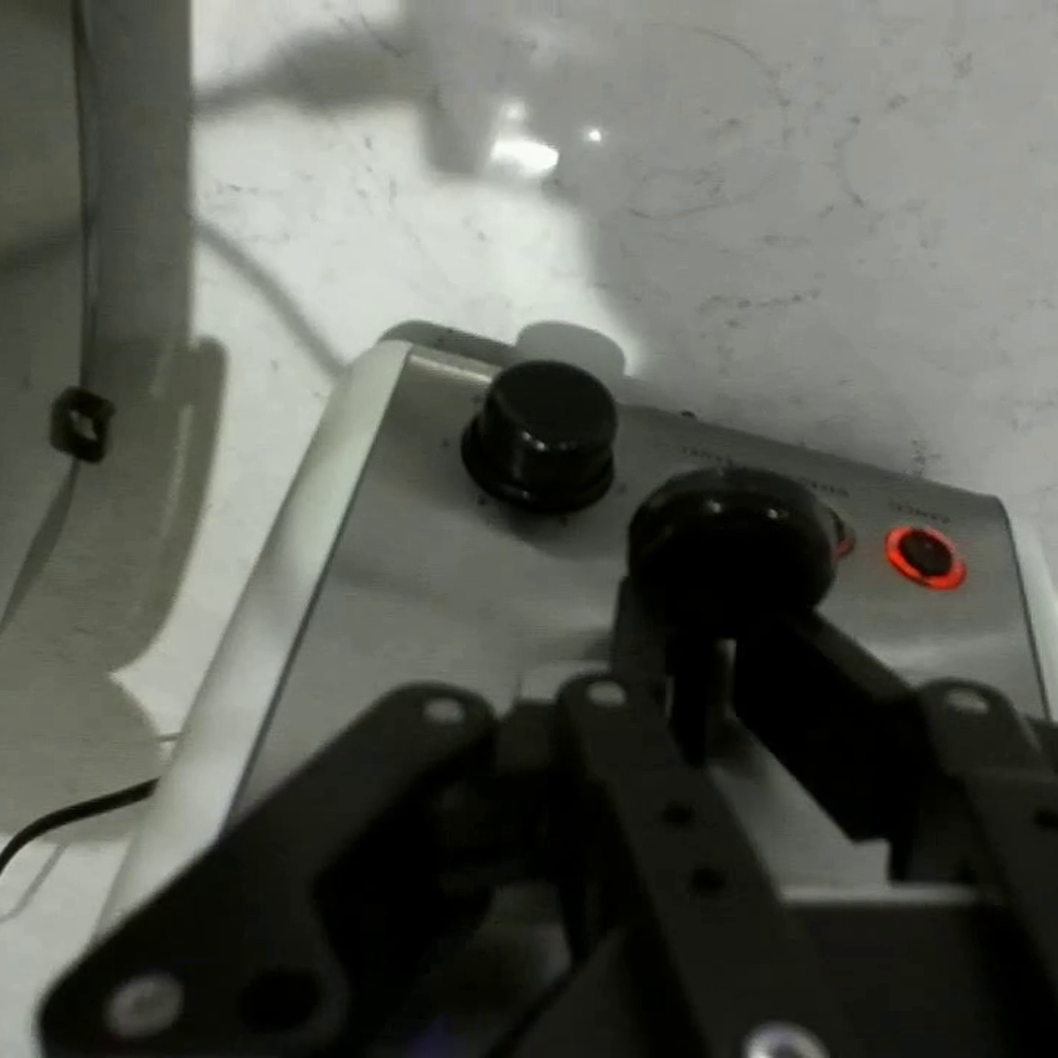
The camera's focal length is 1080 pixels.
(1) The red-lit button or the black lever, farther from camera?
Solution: red-lit button
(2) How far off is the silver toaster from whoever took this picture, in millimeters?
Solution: 185
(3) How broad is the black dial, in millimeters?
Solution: 28
